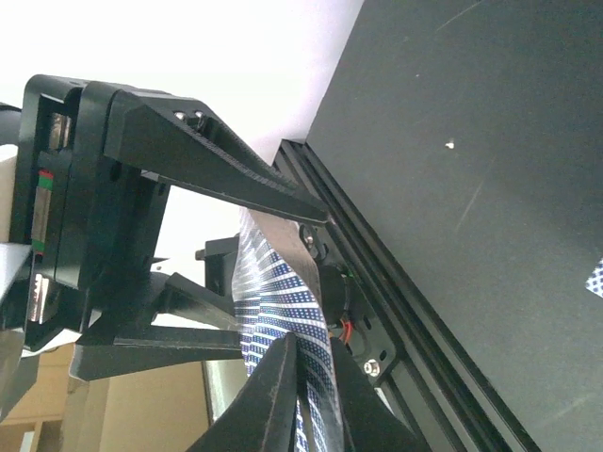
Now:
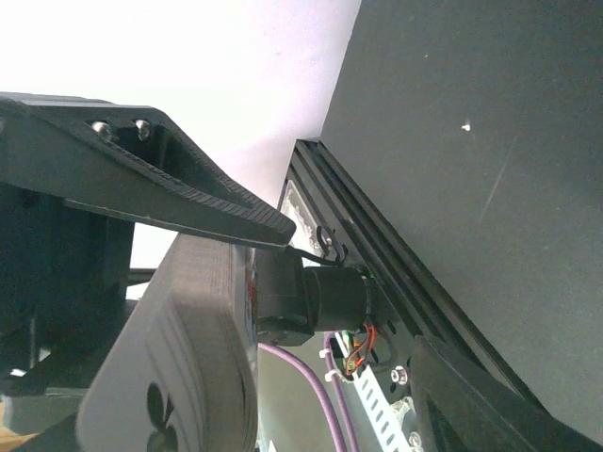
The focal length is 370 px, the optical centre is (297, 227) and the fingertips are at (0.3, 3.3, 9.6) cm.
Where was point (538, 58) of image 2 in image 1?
[519, 90]
